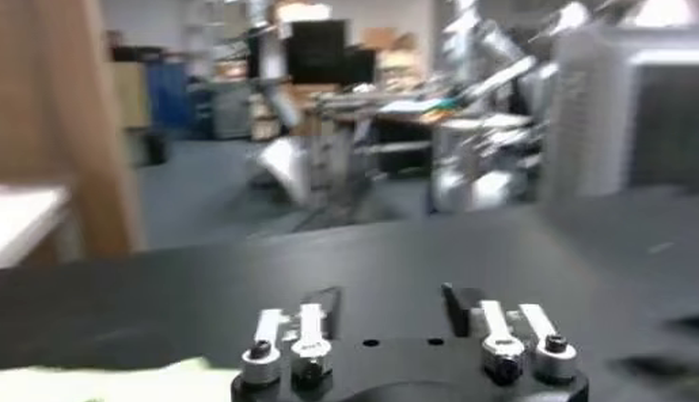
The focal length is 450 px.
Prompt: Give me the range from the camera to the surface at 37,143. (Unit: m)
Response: 1.268 m

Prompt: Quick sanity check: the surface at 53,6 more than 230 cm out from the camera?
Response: nope

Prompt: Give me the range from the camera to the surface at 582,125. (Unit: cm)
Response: 138.0 cm

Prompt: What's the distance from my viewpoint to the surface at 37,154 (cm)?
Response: 127.5 cm

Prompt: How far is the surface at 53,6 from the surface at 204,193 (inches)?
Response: 112.1 in

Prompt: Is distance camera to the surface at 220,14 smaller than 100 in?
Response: nope

